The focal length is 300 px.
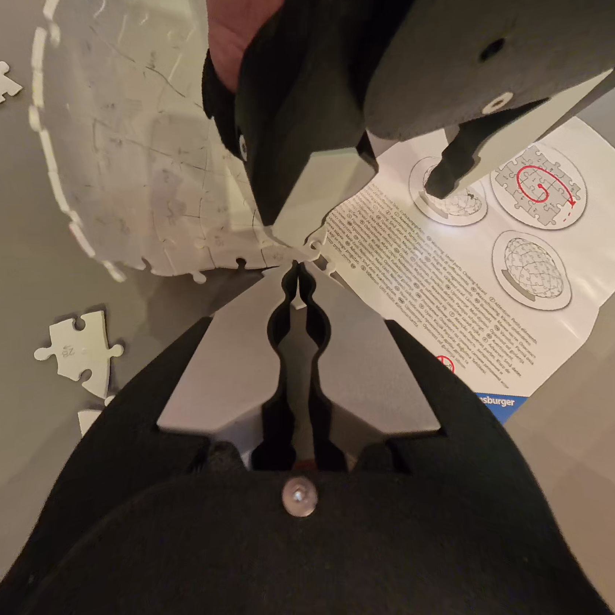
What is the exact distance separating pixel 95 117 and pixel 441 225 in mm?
168

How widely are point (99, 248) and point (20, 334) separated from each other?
0.091m

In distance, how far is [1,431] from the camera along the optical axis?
127 mm

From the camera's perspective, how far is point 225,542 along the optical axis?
0.046 meters

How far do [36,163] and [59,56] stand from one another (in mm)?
118

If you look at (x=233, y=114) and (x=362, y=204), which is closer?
(x=233, y=114)

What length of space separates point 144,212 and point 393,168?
0.469ft

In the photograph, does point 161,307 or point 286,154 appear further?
point 161,307

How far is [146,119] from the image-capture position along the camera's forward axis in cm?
9.8

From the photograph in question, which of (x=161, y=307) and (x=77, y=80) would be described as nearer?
(x=77, y=80)

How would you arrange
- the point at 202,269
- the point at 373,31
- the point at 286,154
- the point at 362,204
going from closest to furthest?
the point at 373,31 → the point at 286,154 → the point at 202,269 → the point at 362,204

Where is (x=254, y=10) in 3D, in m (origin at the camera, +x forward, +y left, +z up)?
(0.052, 0.010, 0.055)

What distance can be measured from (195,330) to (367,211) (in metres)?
0.124

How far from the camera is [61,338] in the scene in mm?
135

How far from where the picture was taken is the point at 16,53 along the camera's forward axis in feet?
0.547

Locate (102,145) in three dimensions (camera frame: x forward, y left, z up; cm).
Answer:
(8.8, 6.4, 5.1)

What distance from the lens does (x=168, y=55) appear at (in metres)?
0.091

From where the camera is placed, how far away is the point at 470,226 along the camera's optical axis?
0.576ft

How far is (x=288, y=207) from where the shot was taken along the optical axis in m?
0.091

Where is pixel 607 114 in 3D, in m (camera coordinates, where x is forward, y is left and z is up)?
(0.208, -0.211, 0.137)

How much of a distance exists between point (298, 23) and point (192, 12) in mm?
78

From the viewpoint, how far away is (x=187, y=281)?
0.493 feet

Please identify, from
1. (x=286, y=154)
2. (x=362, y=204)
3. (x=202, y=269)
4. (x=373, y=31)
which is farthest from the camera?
(x=362, y=204)
